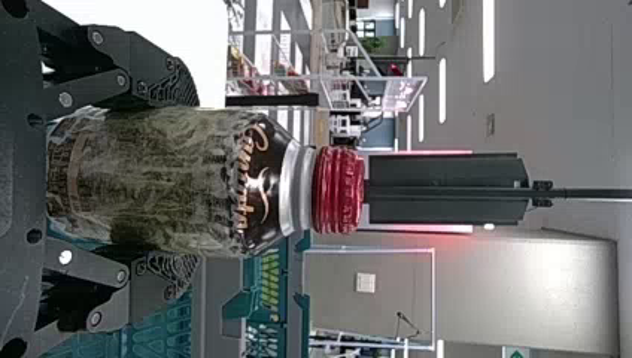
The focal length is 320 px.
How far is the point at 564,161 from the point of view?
2.565 m

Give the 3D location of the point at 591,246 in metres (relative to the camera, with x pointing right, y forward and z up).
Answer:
(1.747, 2.031, -0.440)

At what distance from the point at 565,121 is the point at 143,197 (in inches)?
129.15

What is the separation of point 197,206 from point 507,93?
4.218 m

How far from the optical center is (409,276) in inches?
86.21

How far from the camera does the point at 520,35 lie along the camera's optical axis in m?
3.403

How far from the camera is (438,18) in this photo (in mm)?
6683

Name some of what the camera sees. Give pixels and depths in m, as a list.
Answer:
- cap (339,191): 0.137 m

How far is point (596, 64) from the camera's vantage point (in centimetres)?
232.1

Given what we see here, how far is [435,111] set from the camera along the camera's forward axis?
615.4 centimetres

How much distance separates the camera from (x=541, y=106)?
2.938 m

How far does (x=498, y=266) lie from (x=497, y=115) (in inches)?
91.50

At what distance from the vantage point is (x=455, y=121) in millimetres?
5152

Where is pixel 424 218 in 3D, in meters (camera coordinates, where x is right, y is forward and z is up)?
(0.521, 1.558, -0.197)

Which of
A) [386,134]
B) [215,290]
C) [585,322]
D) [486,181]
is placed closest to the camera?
[215,290]

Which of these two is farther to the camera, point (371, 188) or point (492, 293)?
point (492, 293)

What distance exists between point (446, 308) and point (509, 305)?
391mm
